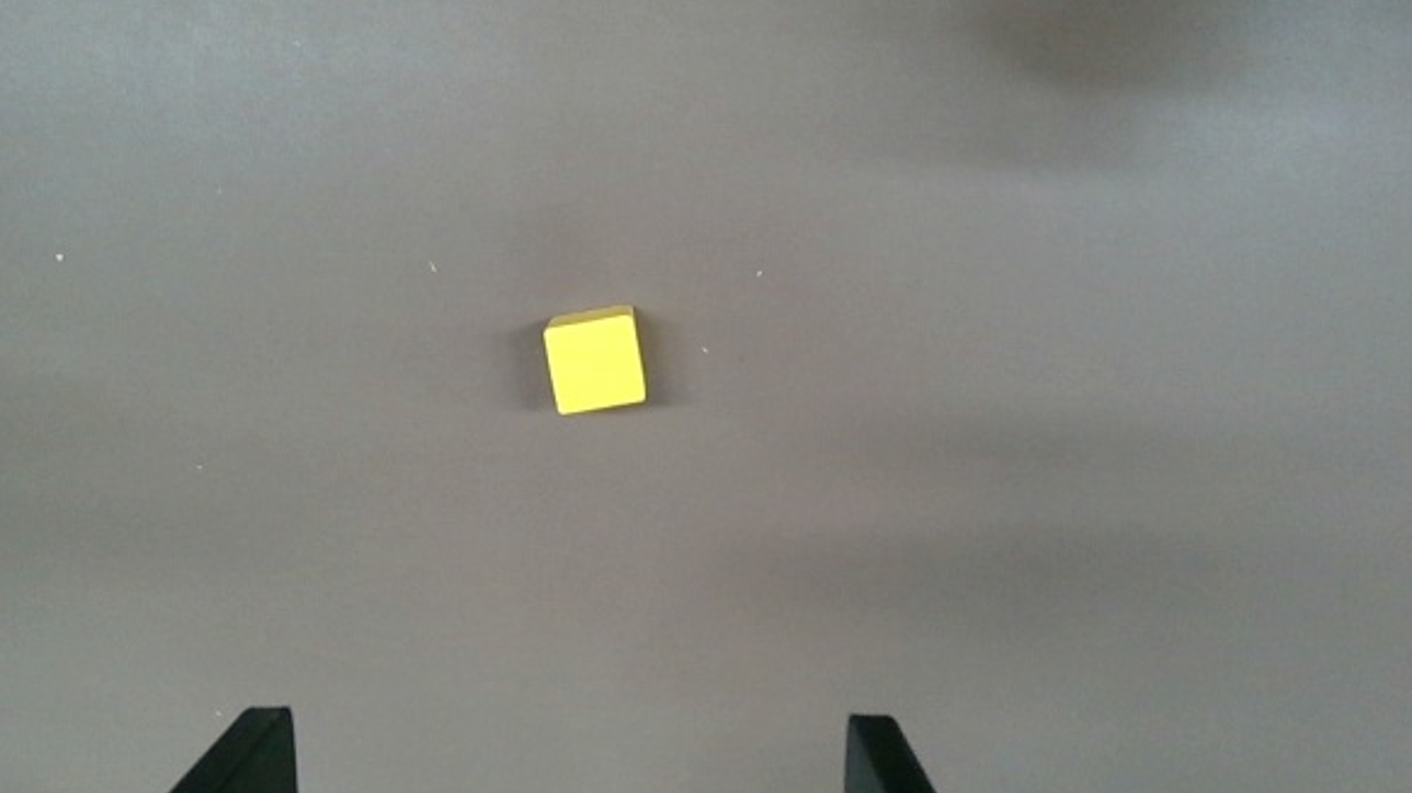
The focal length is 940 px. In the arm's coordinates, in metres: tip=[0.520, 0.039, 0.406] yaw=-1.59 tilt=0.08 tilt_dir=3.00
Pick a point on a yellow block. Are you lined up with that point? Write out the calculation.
Yellow block: pixel (595, 350)
Where the gripper would land: (621, 378)
Error right in the picture ≈ -0.014 m
Error up in the picture ≈ 0.016 m
Picture right, in the arm's axes = (cos(yaw), sin(yaw)) = (cos(-1.59), sin(-1.59)) = (-0.019, -1.000)
Picture up, in the arm's axes = (-sin(yaw), cos(yaw)) = (1.000, -0.019)
Move = error right · picture right + error up · picture up = -0.014 · (-0.019, -1.000) + 0.016 · (1.000, -0.019) = (0.016, 0.014) m
Target = tip + move = (0.520, 0.039) + (0.016, 0.014) = (0.536, 0.053) m
Distance to move = √(0.016² + 0.014²) = 0.021 m
Lined up (within 0.02 m)? 0.021 ≥ 0.02, so no
